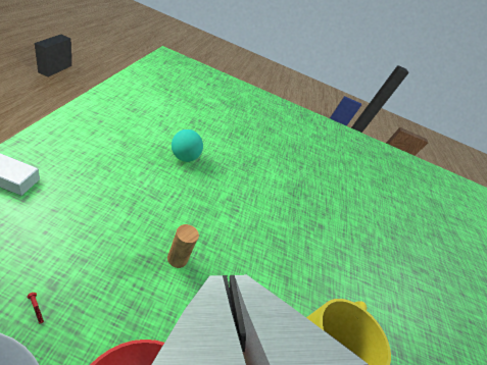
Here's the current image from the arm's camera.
> How far must you still advance to be level with the block at pixel (0,170) in centimetres? Roughly is fine.
29
> What's the camera's distance to the cylinder at pixel (183,246) in centimetres? Roughly is fine.
35
> How far must the end effector move forward until its tips are level with the ball at pixel (187,145) in centimetres? Roughly is fine.
41
